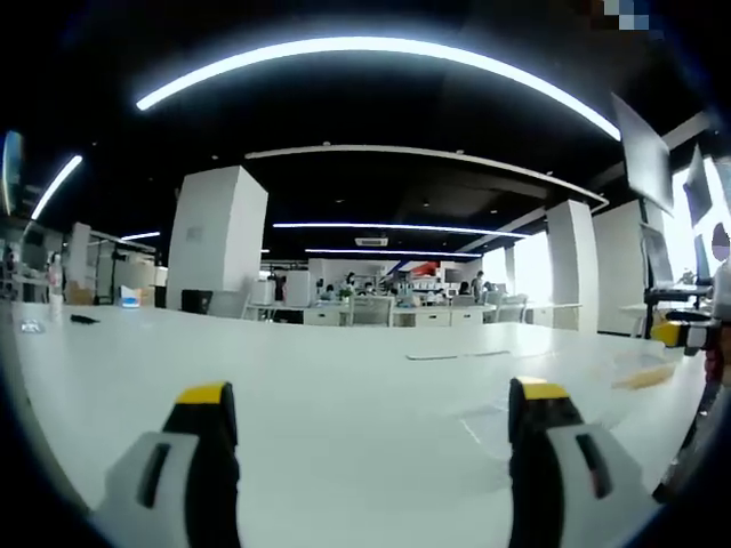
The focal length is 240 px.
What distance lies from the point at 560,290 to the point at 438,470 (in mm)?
4938

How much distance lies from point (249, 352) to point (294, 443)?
42.5 cm

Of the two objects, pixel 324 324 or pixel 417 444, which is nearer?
pixel 417 444

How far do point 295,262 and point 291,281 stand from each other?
117.87 inches

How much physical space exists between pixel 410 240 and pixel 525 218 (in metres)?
2.89

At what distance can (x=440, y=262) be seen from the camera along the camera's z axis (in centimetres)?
551.9

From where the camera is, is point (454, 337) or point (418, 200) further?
point (418, 200)

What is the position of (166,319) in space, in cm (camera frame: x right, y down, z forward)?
(-98.1, 22.0, 82.8)

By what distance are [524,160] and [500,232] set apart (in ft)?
8.79

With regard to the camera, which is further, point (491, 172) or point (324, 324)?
point (491, 172)

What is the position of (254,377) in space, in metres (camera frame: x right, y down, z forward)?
(-0.215, 0.193, 0.378)

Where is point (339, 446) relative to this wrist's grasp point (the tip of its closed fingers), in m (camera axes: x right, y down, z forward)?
(-0.029, 0.128, 0.074)

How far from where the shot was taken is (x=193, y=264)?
253.7 centimetres

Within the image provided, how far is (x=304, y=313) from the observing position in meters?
2.53

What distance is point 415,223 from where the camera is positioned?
17.679ft

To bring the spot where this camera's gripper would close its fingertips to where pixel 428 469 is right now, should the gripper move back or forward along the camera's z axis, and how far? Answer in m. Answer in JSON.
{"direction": "forward", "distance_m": 0.032}

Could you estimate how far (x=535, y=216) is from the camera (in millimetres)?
4420

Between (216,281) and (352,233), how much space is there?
340.3cm

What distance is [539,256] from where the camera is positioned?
483.3 centimetres

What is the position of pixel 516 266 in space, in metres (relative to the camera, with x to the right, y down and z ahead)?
(3.832, -0.175, 5.432)

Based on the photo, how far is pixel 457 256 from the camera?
5461mm

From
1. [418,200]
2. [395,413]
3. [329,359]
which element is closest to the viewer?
[395,413]

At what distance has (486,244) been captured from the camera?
18.048 ft

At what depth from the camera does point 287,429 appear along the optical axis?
0.22 metres

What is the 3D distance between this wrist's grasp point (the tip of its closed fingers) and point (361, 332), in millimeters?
909

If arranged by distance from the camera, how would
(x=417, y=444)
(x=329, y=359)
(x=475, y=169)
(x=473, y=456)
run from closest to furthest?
1. (x=473, y=456)
2. (x=417, y=444)
3. (x=329, y=359)
4. (x=475, y=169)

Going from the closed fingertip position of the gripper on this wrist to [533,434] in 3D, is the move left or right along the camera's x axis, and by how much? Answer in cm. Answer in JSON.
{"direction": "right", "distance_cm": 5.5}
